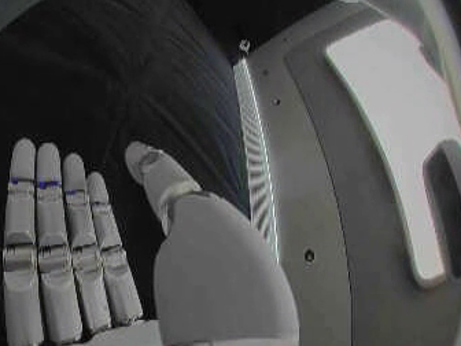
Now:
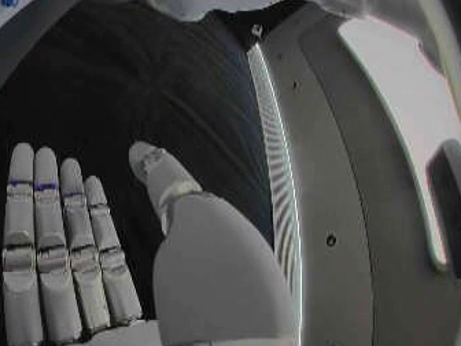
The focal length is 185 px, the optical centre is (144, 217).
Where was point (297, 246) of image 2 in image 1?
[274, 260]
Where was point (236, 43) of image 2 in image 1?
[222, 55]
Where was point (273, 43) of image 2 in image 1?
[260, 59]
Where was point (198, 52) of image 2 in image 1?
[183, 60]
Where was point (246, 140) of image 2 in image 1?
[226, 152]
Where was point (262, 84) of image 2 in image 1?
[246, 98]
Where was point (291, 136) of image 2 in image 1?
[272, 151]
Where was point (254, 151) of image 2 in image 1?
[234, 163]
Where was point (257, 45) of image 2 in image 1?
[243, 61]
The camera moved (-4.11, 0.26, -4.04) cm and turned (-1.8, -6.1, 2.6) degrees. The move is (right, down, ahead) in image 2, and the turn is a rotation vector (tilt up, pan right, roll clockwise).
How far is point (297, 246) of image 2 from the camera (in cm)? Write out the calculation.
In image 1: (274, 260)
Lens distortion: too large to triangulate
Depth ≈ 128.5 cm
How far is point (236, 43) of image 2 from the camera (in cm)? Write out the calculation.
In image 1: (222, 55)
Lens distortion: too large to triangulate
Depth ≈ 192.6 cm
